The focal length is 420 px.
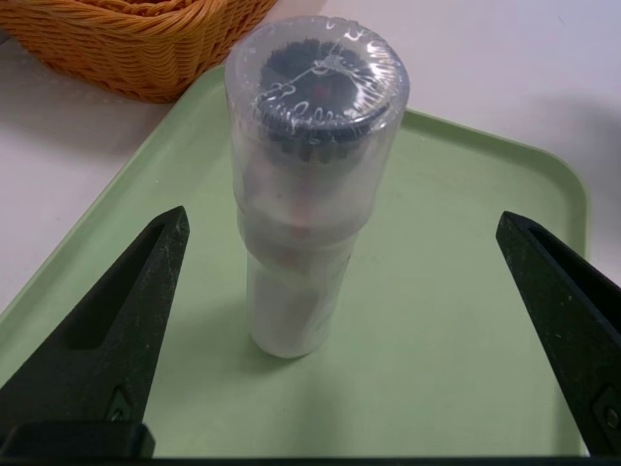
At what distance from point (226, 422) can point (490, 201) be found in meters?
0.199

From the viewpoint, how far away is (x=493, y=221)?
0.834 feet

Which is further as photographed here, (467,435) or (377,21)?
(377,21)

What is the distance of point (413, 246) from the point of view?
0.241 metres

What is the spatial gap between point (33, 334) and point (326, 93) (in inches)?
7.75

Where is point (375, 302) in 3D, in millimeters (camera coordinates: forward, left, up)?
(222, -35, -37)

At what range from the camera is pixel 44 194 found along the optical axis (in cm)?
25.0

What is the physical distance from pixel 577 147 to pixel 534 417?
197 millimetres

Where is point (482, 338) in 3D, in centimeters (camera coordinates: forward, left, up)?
(21.4, -8.9, -5.5)

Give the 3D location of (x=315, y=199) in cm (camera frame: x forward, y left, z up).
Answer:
(10.1, -0.1, 0.8)

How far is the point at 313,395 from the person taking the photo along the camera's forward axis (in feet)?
0.641

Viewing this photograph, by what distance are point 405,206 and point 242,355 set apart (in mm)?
131

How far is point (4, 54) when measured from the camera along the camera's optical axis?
1.022 ft

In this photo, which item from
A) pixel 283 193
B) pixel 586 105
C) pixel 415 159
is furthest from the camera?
pixel 586 105

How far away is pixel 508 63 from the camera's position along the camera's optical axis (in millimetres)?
342

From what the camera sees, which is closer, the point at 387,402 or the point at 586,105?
the point at 387,402

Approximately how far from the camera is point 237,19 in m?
0.295

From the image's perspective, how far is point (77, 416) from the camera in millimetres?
61

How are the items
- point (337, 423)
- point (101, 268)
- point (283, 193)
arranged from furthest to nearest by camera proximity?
1. point (101, 268)
2. point (337, 423)
3. point (283, 193)

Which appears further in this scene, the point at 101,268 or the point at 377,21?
the point at 377,21

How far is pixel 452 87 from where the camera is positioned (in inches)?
12.67

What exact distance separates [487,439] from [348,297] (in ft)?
0.302

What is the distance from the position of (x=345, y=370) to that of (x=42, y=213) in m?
0.196
